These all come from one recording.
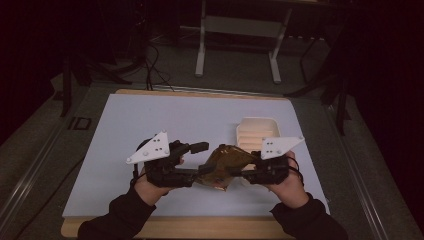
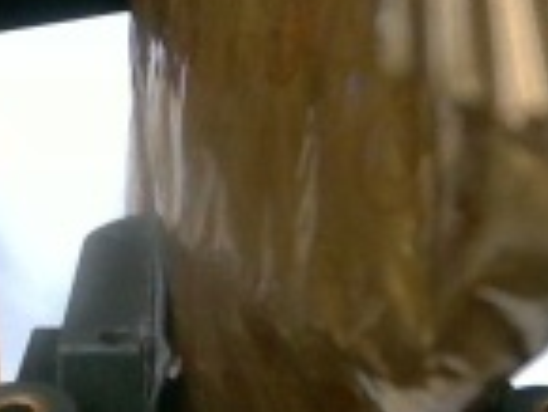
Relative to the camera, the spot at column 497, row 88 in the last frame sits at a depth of 4.2 centimetres.
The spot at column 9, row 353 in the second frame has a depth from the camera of 35.1 centimetres.
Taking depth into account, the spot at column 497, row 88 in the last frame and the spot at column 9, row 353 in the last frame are 34.3 centimetres apart.
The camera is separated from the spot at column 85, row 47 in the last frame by 54.0 centimetres.
